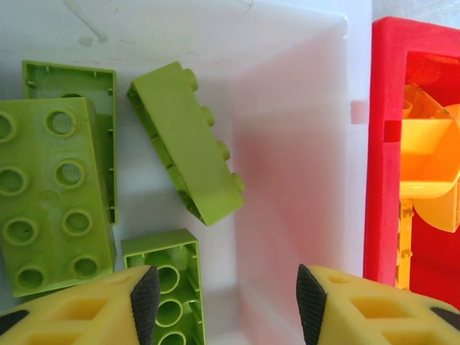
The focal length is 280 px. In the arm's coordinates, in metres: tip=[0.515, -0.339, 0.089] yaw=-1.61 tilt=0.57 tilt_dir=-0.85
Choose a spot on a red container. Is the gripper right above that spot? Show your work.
Red container: pixel (412, 52)
Going straight down, the gripper lands at: (195, 249)
Gap right in the picture: about 0.052 m
Gap up in the picture: about 0.072 m
Picture right, in the arm's axes = (cos(yaw), sin(yaw)) = (cos(-1.61), sin(-1.61)) = (-0.039, -0.999)
Picture up, in the arm's axes = (-sin(yaw), cos(yaw)) = (0.999, -0.039)
Move = gap right * picture right + gap up * picture up = 0.052 * (-0.039, -0.999) + 0.072 * (0.999, -0.039) = (0.070, -0.055) m
New position = tip + move = (0.515, -0.339) + (0.070, -0.055) = (0.585, -0.394) m
Length of the move = sqrt(0.070^2 + (-0.055)^2) = 0.089 m
Lined up (within 0.02 m)? 0.089 >= 0.02, so no
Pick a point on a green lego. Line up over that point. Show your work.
Green lego: pixel (176, 123)
Going straight down, the gripper lands at: (195, 249)
Gap right in the picture: about -0.010 m
Gap up in the picture: about 0.053 m
Picture right, in the arm's axes = (cos(yaw), sin(yaw)) = (cos(-1.61), sin(-1.61)) = (-0.039, -0.999)
Picture up, in the arm's axes = (-sin(yaw), cos(yaw)) = (0.999, -0.039)
Move = gap right * picture right + gap up * picture up = -0.010 * (-0.039, -0.999) + 0.053 * (0.999, -0.039) = (0.053, 0.008) m
New position = tip + move = (0.515, -0.339) + (0.053, 0.008) = (0.568, -0.331) m
Length of the move = sqrt(0.053^2 + 0.008^2) = 0.054 m
Lined up before moving (within 0.02 m)? 0.054 >= 0.02, so no
